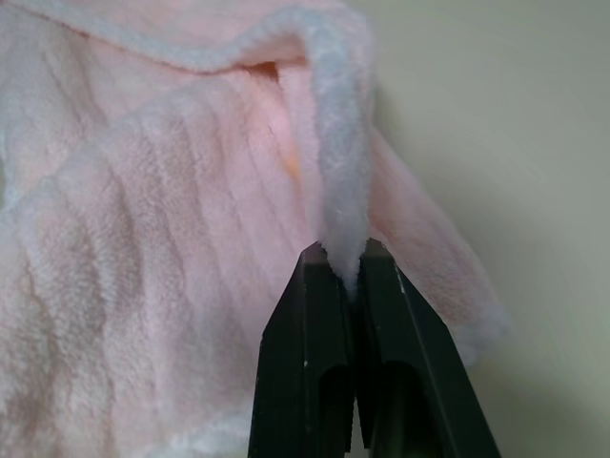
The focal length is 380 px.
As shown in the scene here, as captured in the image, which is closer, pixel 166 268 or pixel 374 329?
pixel 374 329

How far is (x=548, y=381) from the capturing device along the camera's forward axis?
0.11 metres

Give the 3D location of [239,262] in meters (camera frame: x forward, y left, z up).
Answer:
(0.096, 0.015, -0.009)

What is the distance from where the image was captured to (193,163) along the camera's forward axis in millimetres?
104

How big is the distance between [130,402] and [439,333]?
6.4 centimetres

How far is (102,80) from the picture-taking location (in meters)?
0.13

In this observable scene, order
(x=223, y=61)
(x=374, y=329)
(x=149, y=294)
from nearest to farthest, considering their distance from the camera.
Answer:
(x=374, y=329)
(x=149, y=294)
(x=223, y=61)

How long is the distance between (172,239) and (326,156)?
0.04 metres

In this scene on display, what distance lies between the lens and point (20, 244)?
0.257ft

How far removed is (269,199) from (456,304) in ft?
0.19

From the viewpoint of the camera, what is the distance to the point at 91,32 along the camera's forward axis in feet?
0.45

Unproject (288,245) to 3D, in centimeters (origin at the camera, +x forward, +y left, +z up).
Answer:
(10.0, 0.3, -0.5)

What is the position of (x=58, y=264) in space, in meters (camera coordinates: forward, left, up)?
(0.078, 0.050, -0.008)

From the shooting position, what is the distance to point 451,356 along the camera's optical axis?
61 mm

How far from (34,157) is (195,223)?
48mm

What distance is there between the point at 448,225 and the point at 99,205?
0.10 m

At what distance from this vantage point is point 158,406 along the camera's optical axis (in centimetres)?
7.9

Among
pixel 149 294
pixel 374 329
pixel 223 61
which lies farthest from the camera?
pixel 223 61

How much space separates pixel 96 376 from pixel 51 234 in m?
0.03

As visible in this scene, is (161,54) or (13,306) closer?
(13,306)

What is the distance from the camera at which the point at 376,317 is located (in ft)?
0.21

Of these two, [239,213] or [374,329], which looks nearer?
[374,329]

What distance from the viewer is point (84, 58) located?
13.1cm
